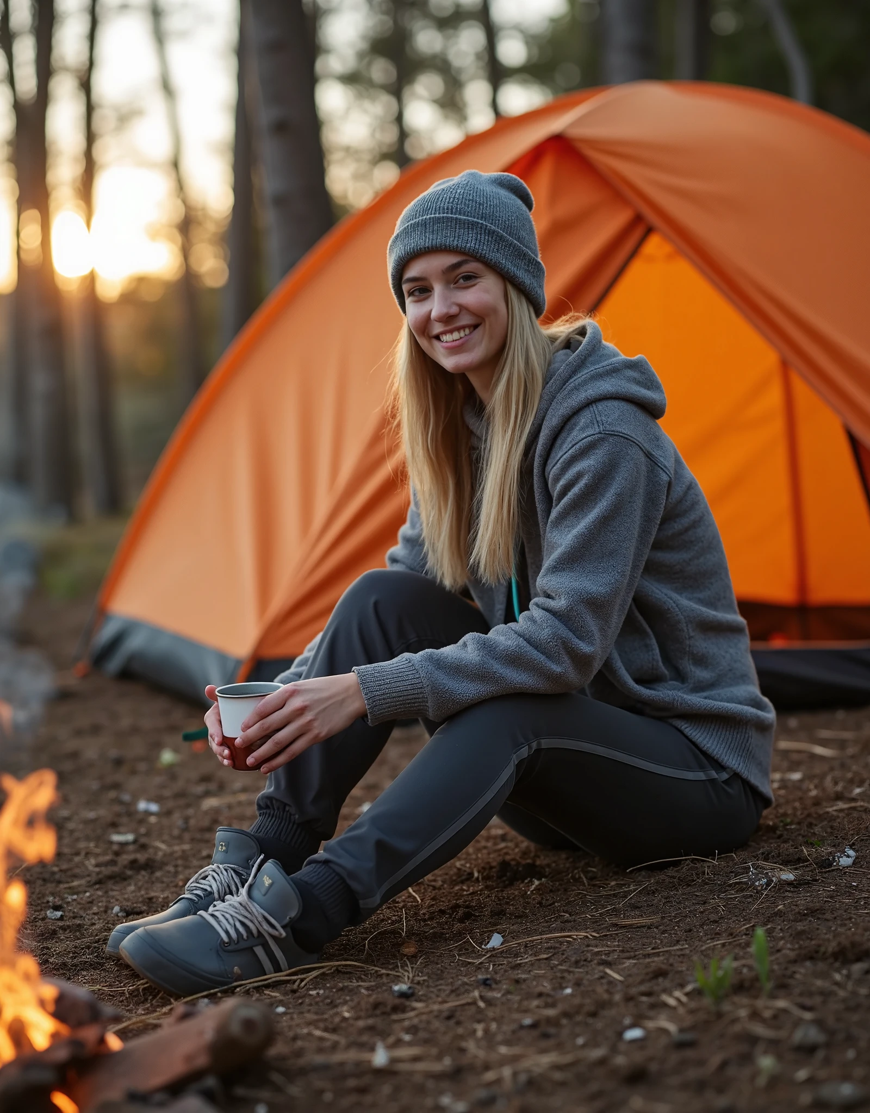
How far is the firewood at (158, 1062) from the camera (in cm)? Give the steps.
Edge pixels: (74, 1102), (272, 1016)
True size ≈ 27.8 cm
Size in the image = √((272 - 74)² + (1102 - 1016)²) = 216 px
Focal length ≈ 1100 px
Depth = focal length · true size / size in the image = 1100 · 27.8 / 216 = 141.6 cm
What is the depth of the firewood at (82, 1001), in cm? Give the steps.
Edge pixels: (46, 977), (114, 1021)
True size ≈ 11.1 cm
Size in the image = √((114 - 46)² + (1021 - 977)²) = 81 px
Depth = focal length · true size / size in the image = 1100 · 11.1 / 81 = 150.7 cm
